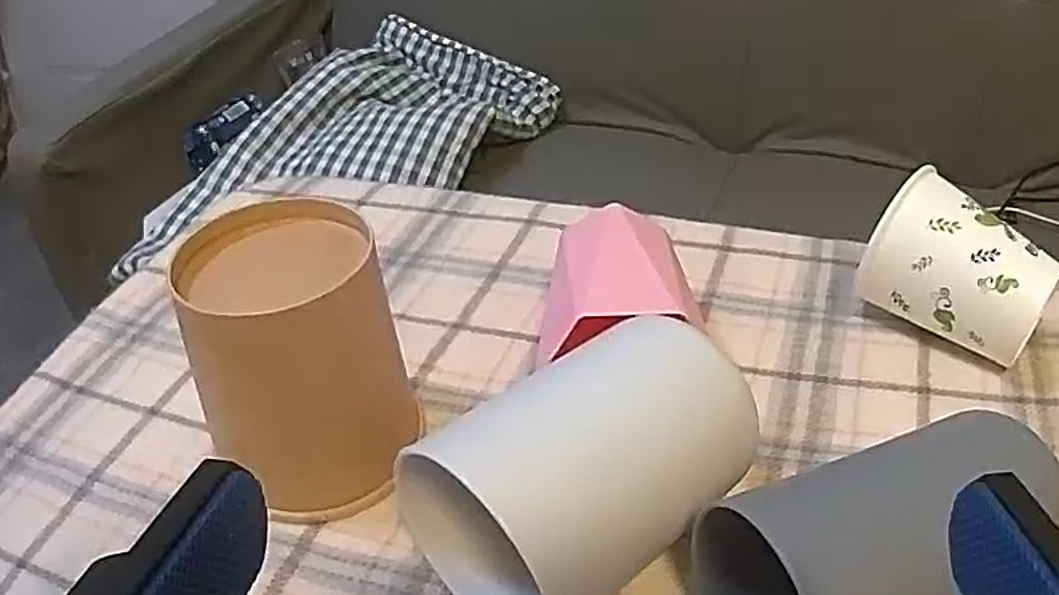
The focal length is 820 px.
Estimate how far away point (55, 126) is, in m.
0.732
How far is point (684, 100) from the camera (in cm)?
99.3
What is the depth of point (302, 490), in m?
0.262
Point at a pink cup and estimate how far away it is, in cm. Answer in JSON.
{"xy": [614, 279], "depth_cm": 30.0}
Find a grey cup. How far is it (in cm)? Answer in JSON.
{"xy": [860, 566], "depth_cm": 18.3}
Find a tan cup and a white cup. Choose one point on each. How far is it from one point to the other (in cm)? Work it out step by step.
Tan cup: pixel (294, 359), depth ≈ 24.2 cm
White cup: pixel (580, 486), depth ≈ 21.2 cm
Gap across the image ≈ 9.5 cm
Depth gap = 24.2 - 21.2 = 3.0 cm
Total distance = √(gap across the image² + depth gap²) = √(9.5² + 3.0²) = 10.0 cm
